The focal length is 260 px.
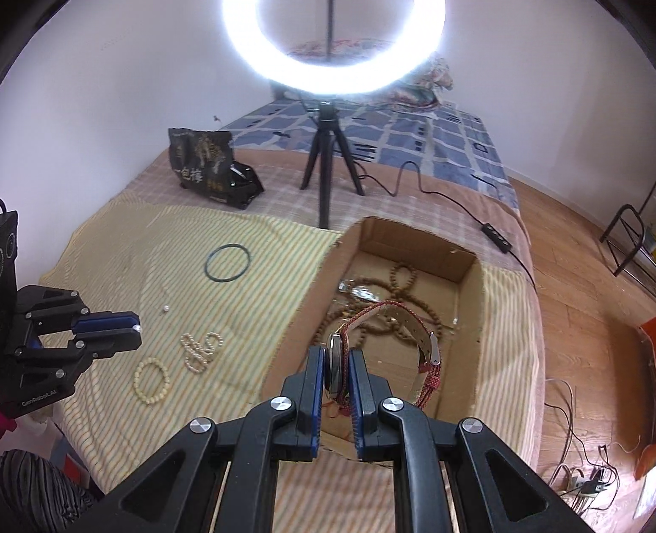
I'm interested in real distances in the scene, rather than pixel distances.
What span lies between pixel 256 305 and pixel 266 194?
0.248 m

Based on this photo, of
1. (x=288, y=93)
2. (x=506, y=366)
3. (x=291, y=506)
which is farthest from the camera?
(x=288, y=93)

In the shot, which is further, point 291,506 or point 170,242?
point 170,242

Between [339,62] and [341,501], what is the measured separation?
0.483 meters

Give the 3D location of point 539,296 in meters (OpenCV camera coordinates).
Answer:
(0.774, 0.094, 0.718)

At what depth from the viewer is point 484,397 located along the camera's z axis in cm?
23.0

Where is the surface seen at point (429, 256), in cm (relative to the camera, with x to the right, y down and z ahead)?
(13.3, -1.5, 32.6)

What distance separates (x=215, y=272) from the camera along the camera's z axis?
13.80 inches

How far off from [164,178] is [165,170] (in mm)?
50

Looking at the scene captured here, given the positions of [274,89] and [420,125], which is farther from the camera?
[274,89]

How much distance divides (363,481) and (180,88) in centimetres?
99.8

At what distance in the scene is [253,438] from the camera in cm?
5.9

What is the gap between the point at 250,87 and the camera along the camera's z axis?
0.882 metres

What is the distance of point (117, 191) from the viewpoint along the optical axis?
20.58 inches

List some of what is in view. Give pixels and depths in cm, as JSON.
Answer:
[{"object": "watch", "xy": [336, 363], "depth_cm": 10.9}, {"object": "cardboard box", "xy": [469, 330], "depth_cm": 24.7}]

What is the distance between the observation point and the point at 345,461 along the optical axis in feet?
0.647

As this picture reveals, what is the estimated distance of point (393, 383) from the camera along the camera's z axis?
0.247 meters

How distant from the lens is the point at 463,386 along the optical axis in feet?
0.667
